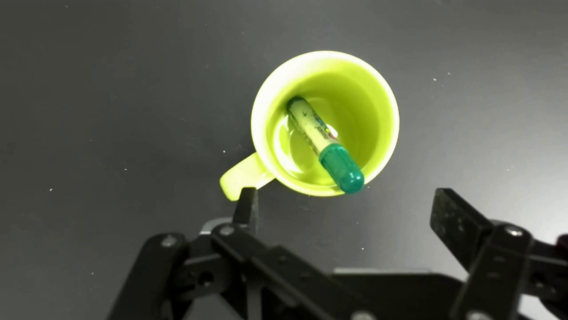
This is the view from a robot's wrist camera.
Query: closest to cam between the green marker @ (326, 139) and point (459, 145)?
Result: The green marker @ (326, 139).
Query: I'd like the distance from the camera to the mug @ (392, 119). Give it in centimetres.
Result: 19.2cm.
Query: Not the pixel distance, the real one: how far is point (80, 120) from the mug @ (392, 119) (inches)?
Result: 10.5in.
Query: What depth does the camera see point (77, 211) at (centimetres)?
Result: 28.8cm.
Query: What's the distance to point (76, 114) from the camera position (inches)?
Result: 11.5in.
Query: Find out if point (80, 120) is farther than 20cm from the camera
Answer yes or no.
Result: Yes.
